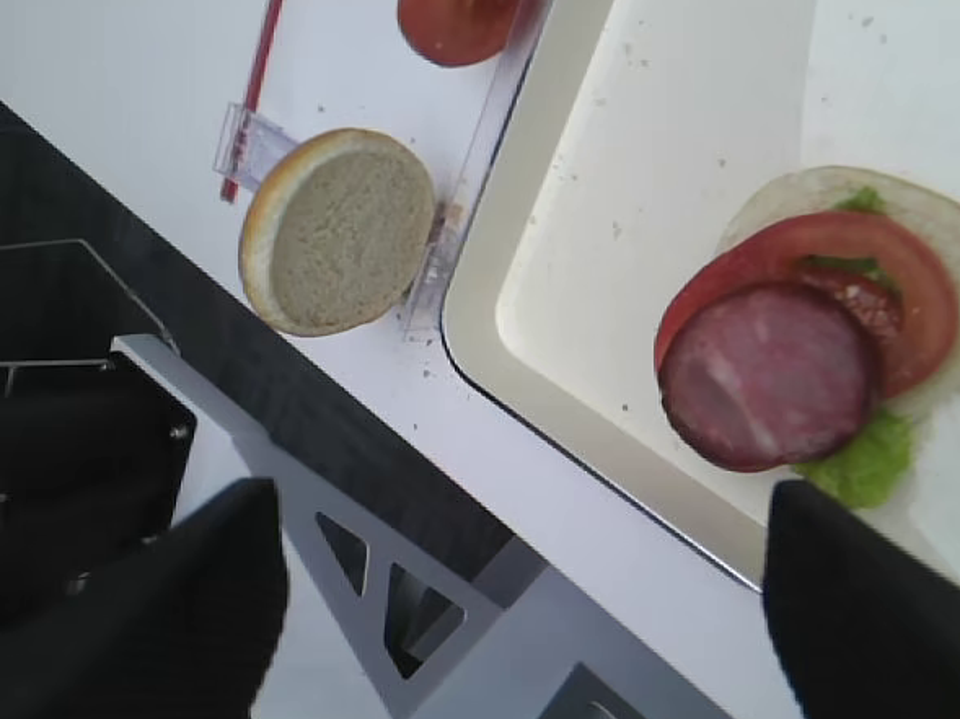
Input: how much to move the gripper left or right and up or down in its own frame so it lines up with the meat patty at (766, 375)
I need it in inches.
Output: right: 2.7 in, then down: 0.9 in
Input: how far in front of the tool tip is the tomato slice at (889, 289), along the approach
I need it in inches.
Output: roughly 4.4 in
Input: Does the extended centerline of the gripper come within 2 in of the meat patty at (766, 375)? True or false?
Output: false
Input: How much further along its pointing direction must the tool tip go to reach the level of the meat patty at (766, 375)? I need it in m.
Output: roughly 0.105 m
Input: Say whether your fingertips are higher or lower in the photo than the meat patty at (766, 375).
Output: lower
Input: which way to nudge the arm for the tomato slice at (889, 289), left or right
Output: right
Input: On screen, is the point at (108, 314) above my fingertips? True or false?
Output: true
